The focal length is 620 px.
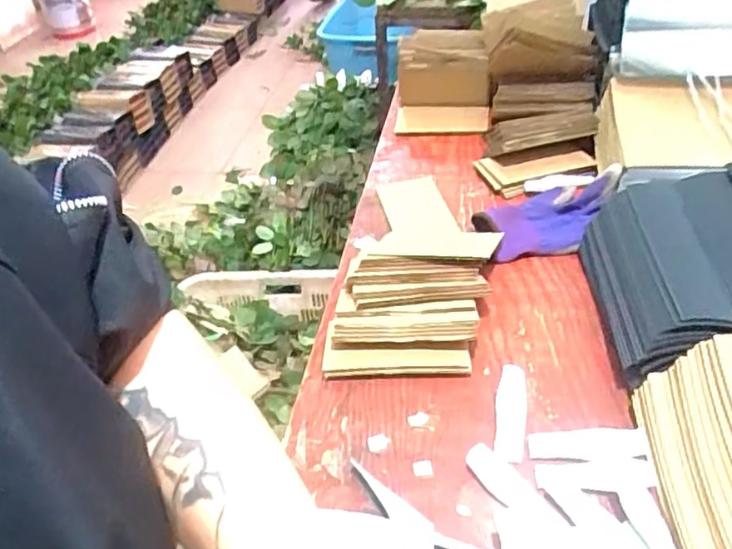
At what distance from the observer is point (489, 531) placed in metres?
0.48

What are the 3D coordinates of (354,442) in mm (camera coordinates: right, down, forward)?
(-10, 148, 548)

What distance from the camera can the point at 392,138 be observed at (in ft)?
3.29

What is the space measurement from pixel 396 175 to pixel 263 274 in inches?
25.68

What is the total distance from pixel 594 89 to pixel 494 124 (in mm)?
162

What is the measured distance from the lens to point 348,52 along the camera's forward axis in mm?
2787

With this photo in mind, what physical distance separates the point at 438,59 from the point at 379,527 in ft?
2.48

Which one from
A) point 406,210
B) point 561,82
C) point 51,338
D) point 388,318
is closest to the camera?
point 51,338

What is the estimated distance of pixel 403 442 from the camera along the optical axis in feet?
1.80

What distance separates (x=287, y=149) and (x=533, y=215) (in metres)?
1.43

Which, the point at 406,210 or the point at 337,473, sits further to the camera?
the point at 406,210

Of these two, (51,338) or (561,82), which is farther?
(561,82)

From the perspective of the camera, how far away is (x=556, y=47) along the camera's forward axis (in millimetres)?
944

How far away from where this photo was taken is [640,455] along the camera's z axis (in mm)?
505

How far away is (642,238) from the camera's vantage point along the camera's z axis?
634 mm

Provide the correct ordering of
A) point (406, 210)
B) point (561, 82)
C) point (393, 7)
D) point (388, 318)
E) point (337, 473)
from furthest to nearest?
point (393, 7) → point (561, 82) → point (406, 210) → point (388, 318) → point (337, 473)

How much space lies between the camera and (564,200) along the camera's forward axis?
0.78 metres

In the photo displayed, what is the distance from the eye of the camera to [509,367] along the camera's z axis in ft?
1.91

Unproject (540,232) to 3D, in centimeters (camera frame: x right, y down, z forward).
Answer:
(21.0, -5.1, 75.0)

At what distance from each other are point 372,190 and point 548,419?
425 millimetres

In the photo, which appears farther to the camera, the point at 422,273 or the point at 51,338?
the point at 422,273

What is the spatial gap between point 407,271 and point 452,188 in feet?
0.79

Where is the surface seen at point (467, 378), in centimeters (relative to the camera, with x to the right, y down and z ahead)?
(9.7, 10.0, 59.6)
